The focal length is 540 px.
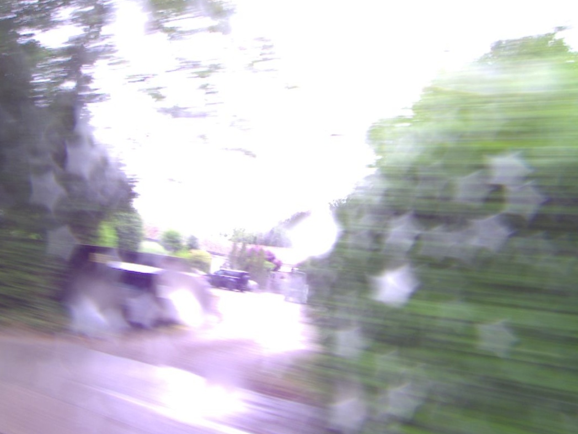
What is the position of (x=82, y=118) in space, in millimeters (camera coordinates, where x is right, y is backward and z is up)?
(-3908, -10159, 1782)

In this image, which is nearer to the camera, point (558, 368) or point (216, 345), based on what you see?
point (558, 368)

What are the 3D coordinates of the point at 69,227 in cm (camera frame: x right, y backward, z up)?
(-417, -1000, -19)

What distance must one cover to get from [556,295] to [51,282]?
9.02m

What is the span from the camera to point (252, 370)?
898 centimetres

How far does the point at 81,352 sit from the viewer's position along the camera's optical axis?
8371 mm

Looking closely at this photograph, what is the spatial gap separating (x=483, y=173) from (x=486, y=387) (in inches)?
51.7

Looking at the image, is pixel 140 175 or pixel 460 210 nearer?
pixel 460 210

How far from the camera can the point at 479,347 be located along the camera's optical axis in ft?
11.0

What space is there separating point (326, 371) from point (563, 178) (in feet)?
8.48

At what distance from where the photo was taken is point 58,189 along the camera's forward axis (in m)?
9.58

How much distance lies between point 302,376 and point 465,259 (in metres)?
5.83

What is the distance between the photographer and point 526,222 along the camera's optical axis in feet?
11.3

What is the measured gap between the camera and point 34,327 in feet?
30.6

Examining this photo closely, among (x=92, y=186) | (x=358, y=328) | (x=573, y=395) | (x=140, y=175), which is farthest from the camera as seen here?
(x=140, y=175)

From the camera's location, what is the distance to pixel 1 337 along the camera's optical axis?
8380 mm

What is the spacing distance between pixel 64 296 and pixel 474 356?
1028 cm

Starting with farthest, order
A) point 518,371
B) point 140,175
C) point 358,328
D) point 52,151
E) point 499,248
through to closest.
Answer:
point 140,175 > point 52,151 > point 358,328 > point 499,248 > point 518,371

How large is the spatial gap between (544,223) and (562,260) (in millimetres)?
222

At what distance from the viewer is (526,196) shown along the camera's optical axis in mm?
3360

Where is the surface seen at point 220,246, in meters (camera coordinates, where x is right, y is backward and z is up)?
(-8.69, -68.07, -3.58)

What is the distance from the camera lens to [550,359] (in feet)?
10.0
